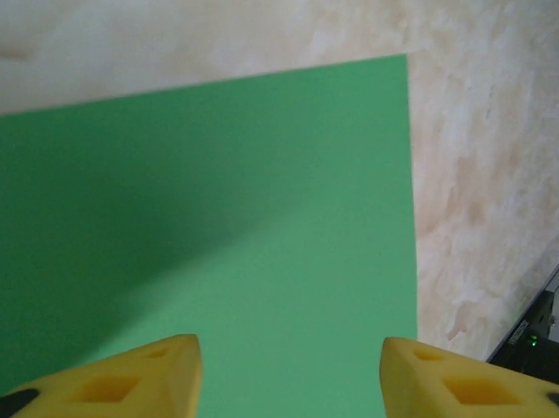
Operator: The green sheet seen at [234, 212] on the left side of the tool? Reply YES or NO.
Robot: YES
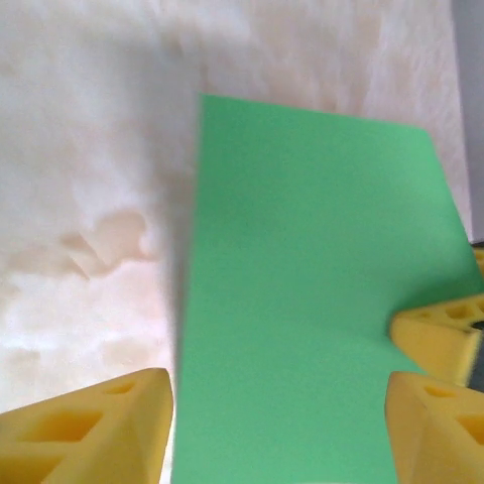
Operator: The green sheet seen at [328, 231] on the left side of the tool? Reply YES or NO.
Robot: NO
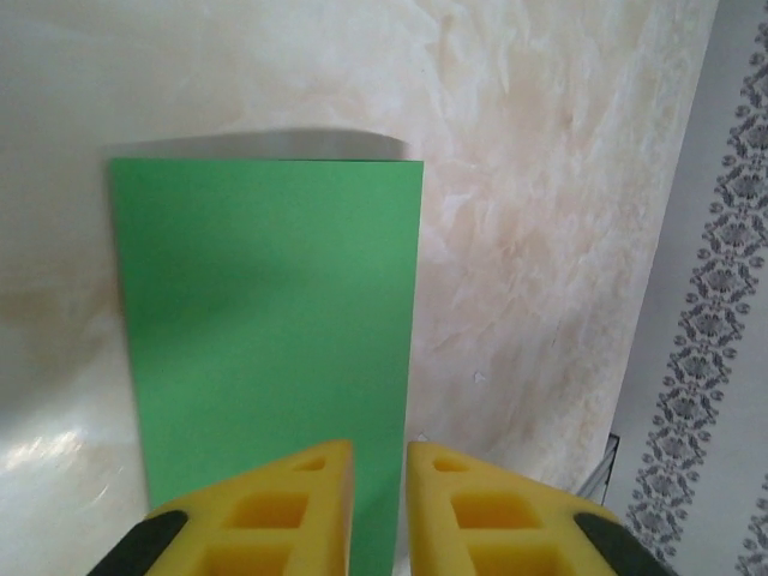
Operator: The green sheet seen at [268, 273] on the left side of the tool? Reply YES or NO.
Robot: YES
